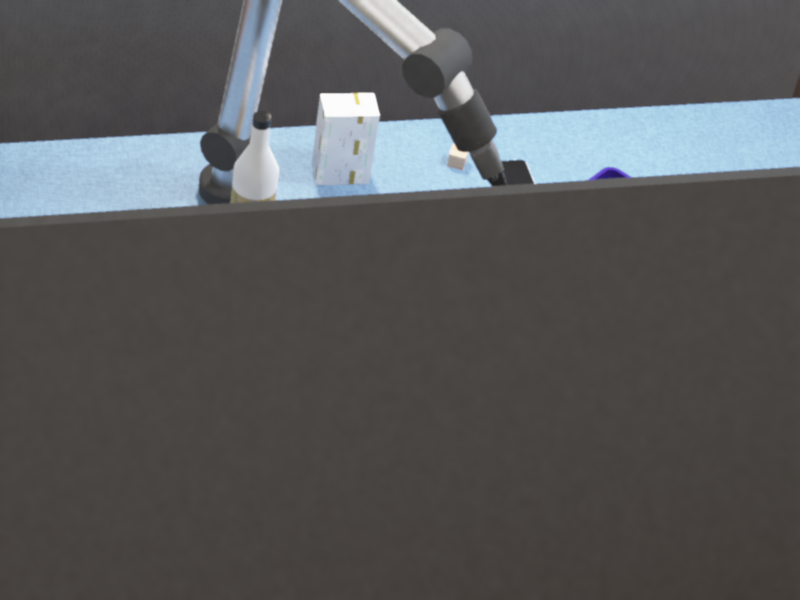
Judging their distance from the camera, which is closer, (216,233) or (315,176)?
(216,233)

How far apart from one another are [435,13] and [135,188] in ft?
2.473

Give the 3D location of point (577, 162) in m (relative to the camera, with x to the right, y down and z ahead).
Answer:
(0.331, -0.256, 4.340)

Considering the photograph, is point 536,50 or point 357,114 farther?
point 536,50

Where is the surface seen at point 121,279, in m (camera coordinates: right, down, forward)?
(-0.404, -0.030, 3.377)

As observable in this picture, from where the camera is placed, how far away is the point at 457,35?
12.075 ft

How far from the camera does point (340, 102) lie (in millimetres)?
4124

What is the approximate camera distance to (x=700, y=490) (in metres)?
4.056

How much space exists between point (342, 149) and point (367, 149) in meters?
0.046

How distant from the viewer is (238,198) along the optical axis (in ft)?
12.924

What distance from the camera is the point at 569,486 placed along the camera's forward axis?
12.999ft

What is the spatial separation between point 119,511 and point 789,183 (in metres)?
1.179

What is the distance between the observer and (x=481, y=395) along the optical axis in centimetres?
374.3

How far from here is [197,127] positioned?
4588 mm

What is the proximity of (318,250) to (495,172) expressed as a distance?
0.415 metres

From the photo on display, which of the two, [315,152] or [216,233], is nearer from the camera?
[216,233]

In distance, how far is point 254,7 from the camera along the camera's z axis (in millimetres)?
3822

